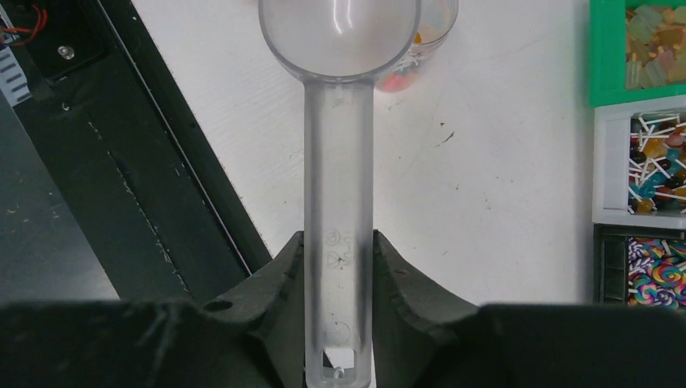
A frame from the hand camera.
### What depth would a depth sensor at the camera report for pixel [436, 101] (inches)? Number only.
15.3

### What depth would a depth sensor at the camera report for pixel [328, 144] (inches)? Number only.
4.7

### What depth would a depth sensor at the camera report for pixel [405, 153] (inches)? Number only.
15.2

### What depth would a depth sensor at the camera report for pixel [44, 47] (inches)? Number only.
14.5

